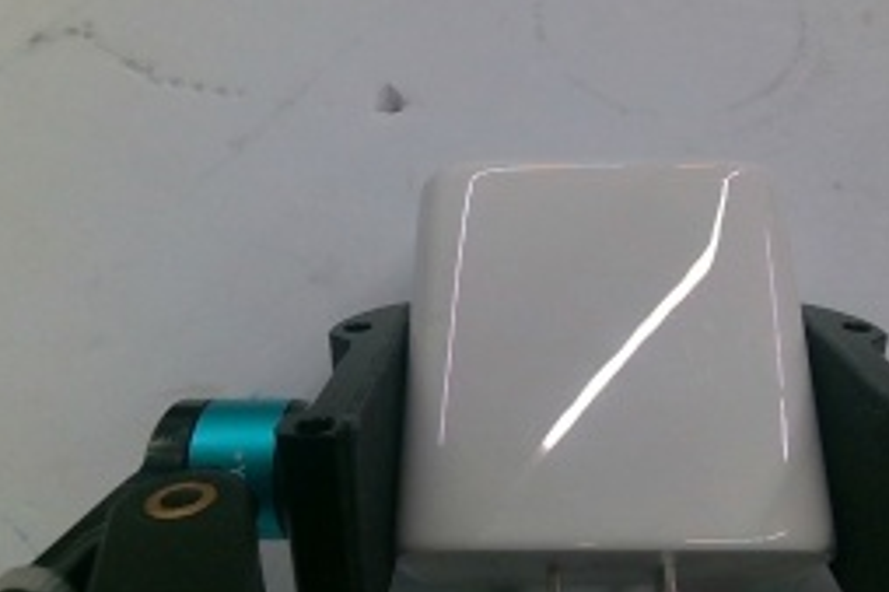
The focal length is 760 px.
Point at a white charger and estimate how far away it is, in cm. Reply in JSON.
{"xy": [610, 436], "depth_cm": 8.0}
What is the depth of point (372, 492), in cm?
7.4
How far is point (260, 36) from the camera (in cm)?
14.1
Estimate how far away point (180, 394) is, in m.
0.11
